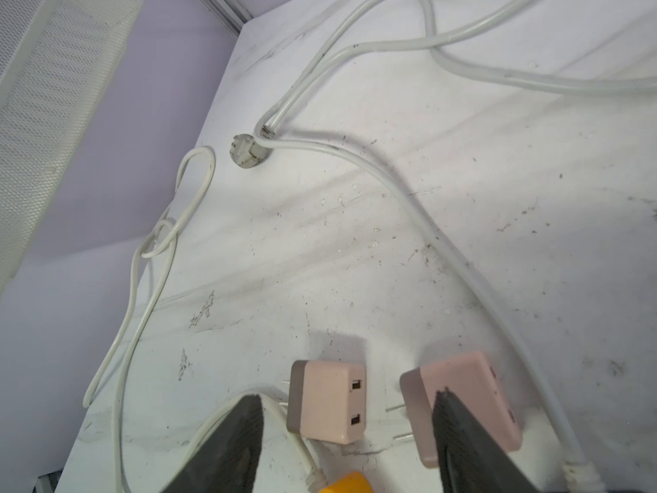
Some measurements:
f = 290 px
Q: Compute the depth of the pink plug at pixel 473,378 in camera coordinates. Use a full sentence.
A: The estimated depth of the pink plug at pixel 473,378 from the camera is 13.5 cm.
Q: Given 40 cm, is the surface at 473,113 nearer the camera than that?
A: Yes
Q: How far into the scene is the surface at 144,129, counting from the camera? Use a full sentence.
A: The estimated depth of the surface at 144,129 from the camera is 46.0 cm.
Q: does the surface at 529,228 sit closer to the lens than the surface at 20,309 does
A: Yes
Q: Check: the surface at 646,292 nearer than 30 cm to camera?
A: Yes
Q: Say how far the pink plug at pixel 473,378 is from the surface at 248,236. Use a full sentence.
A: Measured in 3D, the distance from the pink plug at pixel 473,378 to the surface at 248,236 is 24.5 cm.
Q: The surface at 248,236 farther than the surface at 613,87 by? Use a full sentence.
A: Relative to the camera, the surface at 248,236 is deeper than the surface at 613,87 by 16.4 cm.
